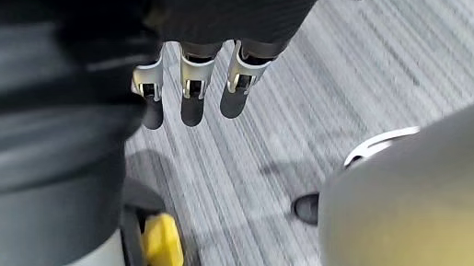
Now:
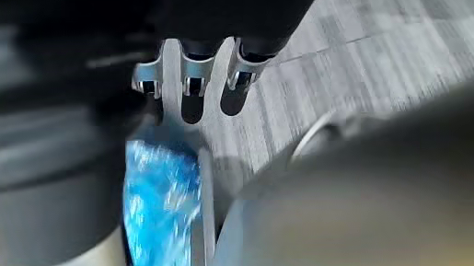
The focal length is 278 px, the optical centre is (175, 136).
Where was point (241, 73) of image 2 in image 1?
on the gripper
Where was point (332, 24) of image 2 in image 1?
hidden
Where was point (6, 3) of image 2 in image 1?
on the gripper
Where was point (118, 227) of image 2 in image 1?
on the gripper
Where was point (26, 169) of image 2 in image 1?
on the gripper
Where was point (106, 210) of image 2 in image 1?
on the gripper
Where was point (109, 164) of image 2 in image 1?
on the gripper
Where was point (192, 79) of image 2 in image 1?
on the gripper
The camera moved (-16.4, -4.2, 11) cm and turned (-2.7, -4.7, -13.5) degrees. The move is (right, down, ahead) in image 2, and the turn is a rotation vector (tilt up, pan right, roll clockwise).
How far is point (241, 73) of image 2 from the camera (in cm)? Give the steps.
Same point in image 1: it moves with the camera, so can't triangulate
Estimated depth ≈ 15.1 cm
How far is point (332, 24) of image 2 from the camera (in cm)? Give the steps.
Same point in image 1: hidden, so can't triangulate
Estimated depth ≈ 63.0 cm
